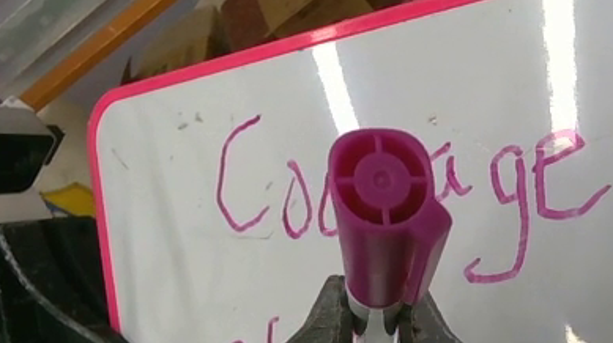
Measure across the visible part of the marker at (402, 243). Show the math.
Actual span ~ 1.4 cm
Opposite edges: (342, 254), (446, 236)
Span in the image = sqrt((446 - 342)**2 + (254 - 236)**2) = 106 px
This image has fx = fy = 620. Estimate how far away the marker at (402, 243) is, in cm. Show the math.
Depth = focal length * actual span / span in the image = 620 * 1.4 / 106 = 8.2 cm
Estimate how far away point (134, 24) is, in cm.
44.0
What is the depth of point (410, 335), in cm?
10.9
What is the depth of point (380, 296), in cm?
10.0
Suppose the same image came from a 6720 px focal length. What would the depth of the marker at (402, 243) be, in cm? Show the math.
Depth = focal length * actual span / span in the image = 6720 * 1.4 / 106 = 88.8 cm
